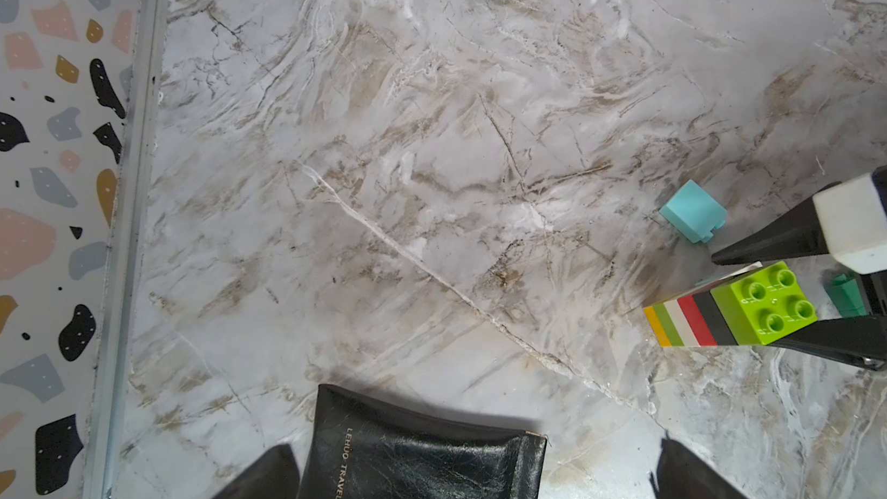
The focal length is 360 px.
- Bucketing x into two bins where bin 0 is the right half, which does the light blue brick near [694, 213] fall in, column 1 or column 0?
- Column 0
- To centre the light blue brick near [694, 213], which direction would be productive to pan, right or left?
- Right
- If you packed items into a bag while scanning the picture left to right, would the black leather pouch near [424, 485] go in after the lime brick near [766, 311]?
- No
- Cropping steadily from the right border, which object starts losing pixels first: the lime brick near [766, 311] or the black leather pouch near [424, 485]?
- The lime brick
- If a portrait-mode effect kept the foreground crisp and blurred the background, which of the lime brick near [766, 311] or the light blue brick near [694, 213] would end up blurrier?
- The light blue brick
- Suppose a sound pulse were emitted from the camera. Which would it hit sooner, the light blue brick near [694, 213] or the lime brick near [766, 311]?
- The lime brick
